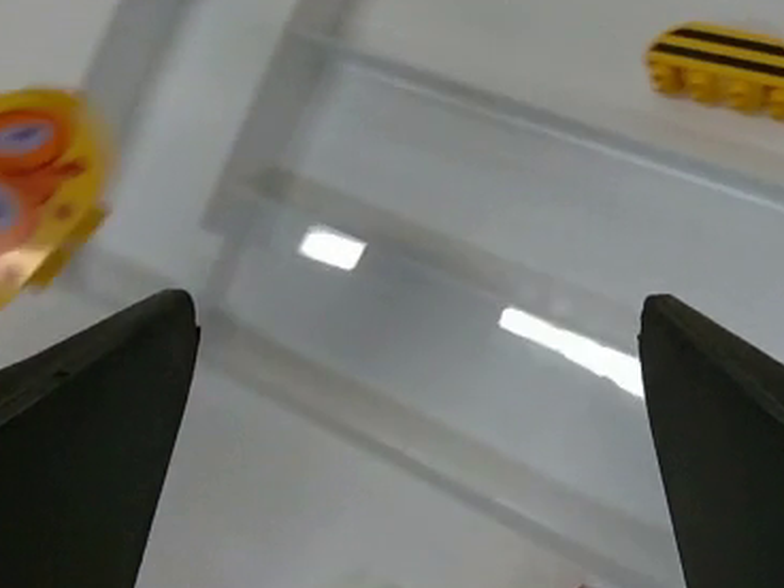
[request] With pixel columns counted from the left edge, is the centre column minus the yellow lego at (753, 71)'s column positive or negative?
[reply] negative
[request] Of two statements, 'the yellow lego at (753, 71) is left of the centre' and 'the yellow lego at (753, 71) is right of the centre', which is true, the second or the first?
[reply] the second
